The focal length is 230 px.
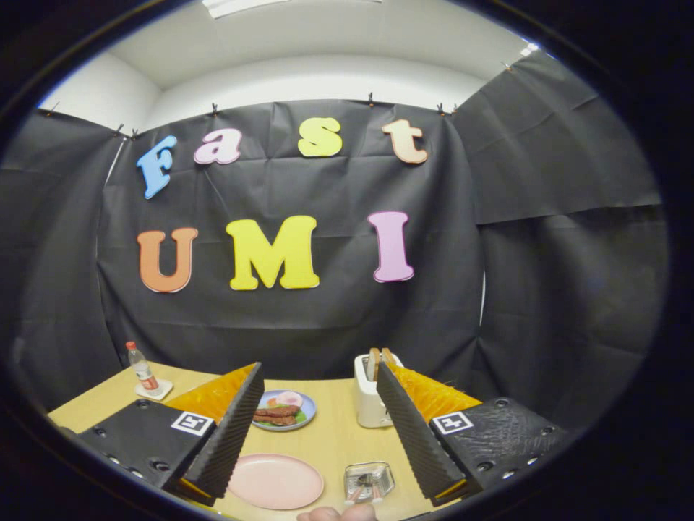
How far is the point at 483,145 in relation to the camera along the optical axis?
0.815 meters

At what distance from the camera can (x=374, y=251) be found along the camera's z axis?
899 mm

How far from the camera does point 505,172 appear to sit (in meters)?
0.729

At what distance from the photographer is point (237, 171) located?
85.0cm

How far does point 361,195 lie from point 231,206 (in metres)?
0.532

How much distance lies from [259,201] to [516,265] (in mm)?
1050

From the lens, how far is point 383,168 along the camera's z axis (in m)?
0.942

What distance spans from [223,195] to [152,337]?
2.613 feet

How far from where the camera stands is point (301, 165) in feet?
2.940

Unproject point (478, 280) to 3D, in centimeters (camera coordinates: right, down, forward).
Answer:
(58.0, 9.5, 89.8)

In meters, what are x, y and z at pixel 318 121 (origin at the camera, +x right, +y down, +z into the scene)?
(-0.120, -0.766, 0.923)

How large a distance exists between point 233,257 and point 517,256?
109.6cm

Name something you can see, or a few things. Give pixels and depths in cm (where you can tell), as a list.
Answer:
- wooden worktop [335,433]: 41.9 cm
- small bottle [142,370]
- wire cutlery holder [369,482]
- pink plate [275,481]
- white toaster [370,394]: 41.8 cm

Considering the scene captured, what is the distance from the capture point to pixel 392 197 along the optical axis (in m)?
0.935

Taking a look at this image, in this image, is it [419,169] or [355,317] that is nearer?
[355,317]

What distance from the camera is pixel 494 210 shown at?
82.7cm

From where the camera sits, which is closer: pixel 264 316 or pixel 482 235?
pixel 264 316
